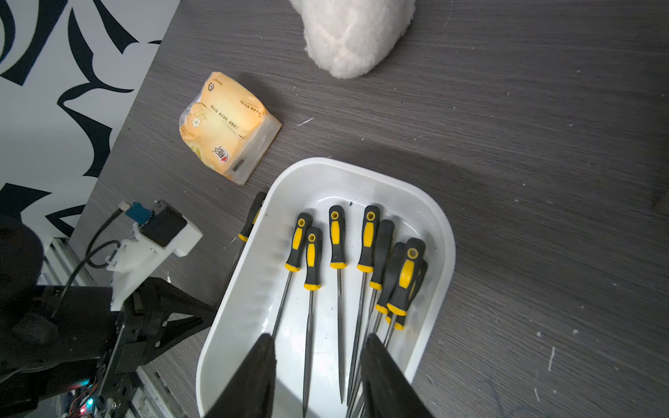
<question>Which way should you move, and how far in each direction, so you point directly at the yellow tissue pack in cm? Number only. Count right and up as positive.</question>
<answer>[-12.9, 4.3]</answer>
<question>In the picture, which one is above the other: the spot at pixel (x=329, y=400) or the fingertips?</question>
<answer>the fingertips</answer>
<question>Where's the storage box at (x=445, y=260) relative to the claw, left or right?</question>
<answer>right</answer>
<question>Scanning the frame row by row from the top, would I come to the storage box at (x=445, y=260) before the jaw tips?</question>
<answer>yes</answer>
